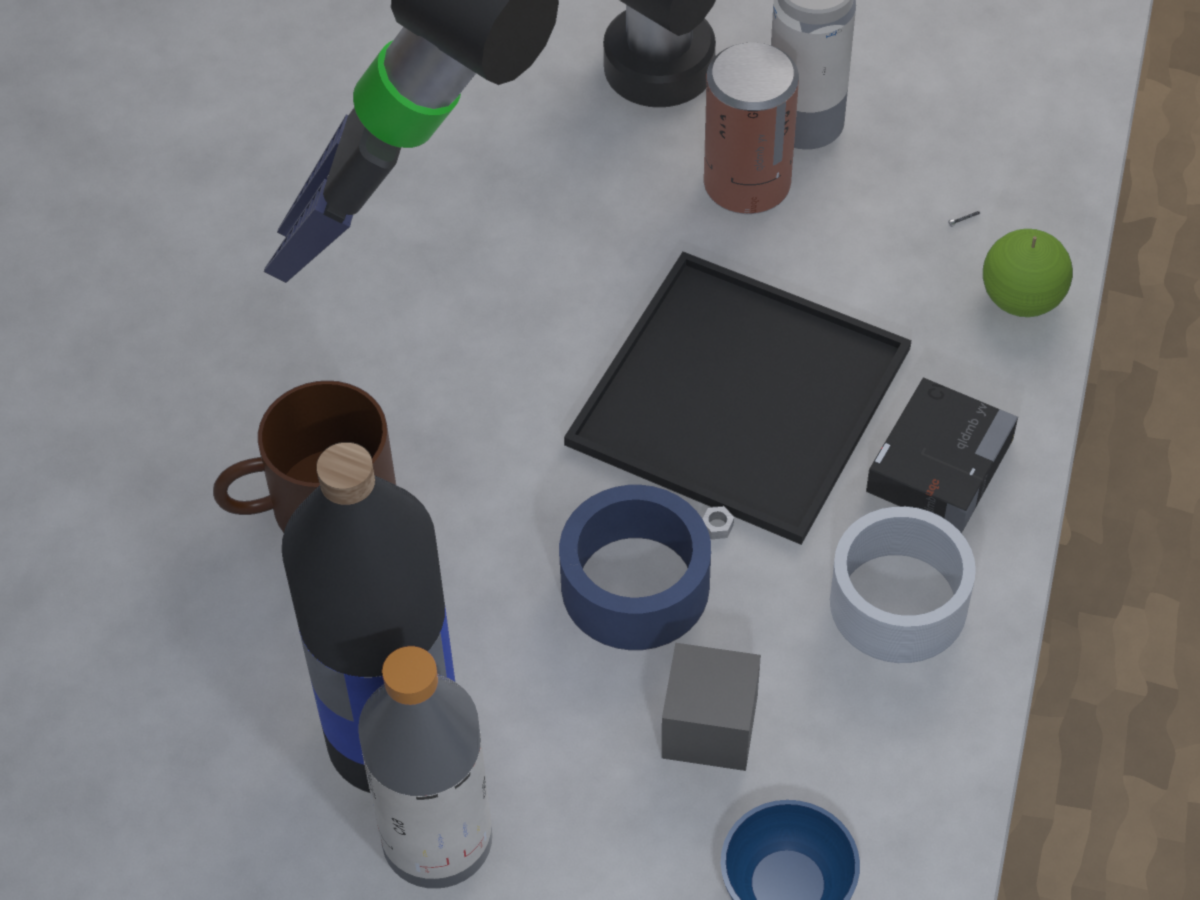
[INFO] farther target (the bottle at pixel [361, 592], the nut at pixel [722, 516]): nut
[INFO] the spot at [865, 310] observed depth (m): 1.76
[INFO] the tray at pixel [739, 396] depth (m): 1.71
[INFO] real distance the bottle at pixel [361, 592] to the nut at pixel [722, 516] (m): 0.38
